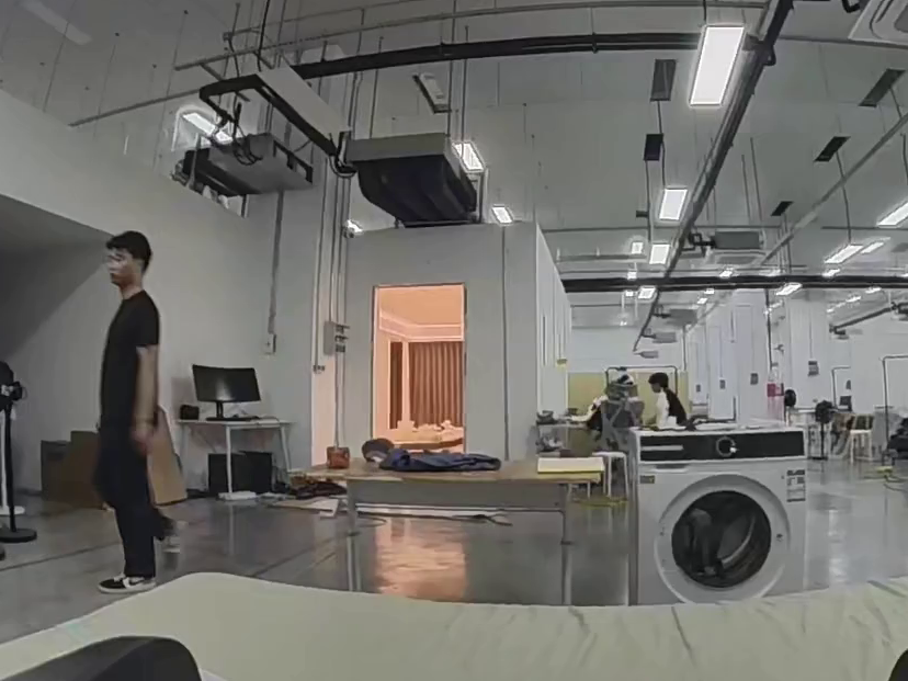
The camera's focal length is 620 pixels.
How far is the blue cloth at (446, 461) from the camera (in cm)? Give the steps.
Physical span ≈ 39.1 cm
Edges: (382, 458), (500, 465)
Span in the image = √((500 - 382)² + (465 - 458)²) = 118 px
Depth = focal length × physical span / span in the image = 620 × 39.1 / 118 = 205.4 cm
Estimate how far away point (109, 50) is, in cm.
609.9
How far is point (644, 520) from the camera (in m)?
2.017
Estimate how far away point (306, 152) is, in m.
6.765
